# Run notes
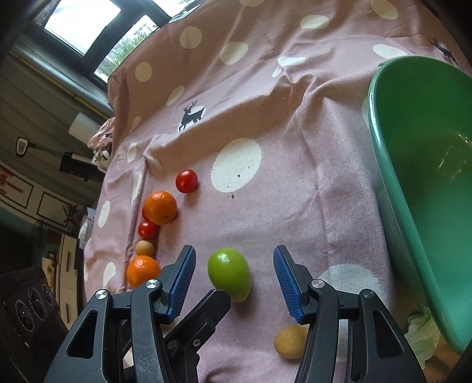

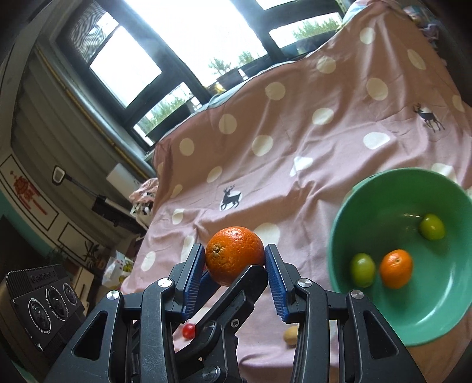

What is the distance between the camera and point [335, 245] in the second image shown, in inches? 6.7
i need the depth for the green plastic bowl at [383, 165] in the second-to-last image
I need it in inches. 2.0
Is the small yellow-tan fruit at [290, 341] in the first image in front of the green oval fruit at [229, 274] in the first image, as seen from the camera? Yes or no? yes
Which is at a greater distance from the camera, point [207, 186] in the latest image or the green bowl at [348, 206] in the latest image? point [207, 186] in the latest image
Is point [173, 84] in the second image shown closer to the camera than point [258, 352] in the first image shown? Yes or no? no
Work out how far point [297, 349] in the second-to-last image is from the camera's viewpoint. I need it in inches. 3.2
